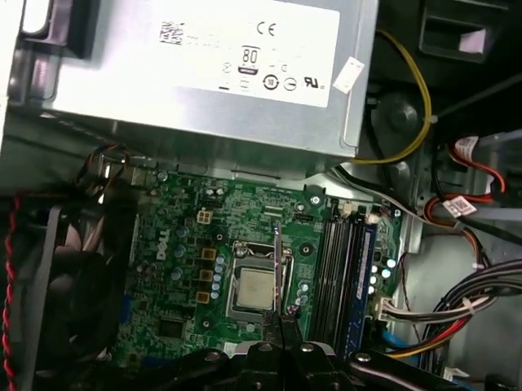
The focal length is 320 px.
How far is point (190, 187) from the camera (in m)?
0.277
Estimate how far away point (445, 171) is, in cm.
28.8
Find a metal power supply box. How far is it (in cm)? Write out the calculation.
Position in the image: (210, 81)
Edges: (46, 89), (365, 89)
Size in pixels = 365 − 46 = 319 px
Physical size ≈ 13.4 cm
Depth = focal length × physical size ÷ size in pixels = 320 × 13.4 ÷ 319 = 13.4 cm
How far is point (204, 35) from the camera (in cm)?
13.6
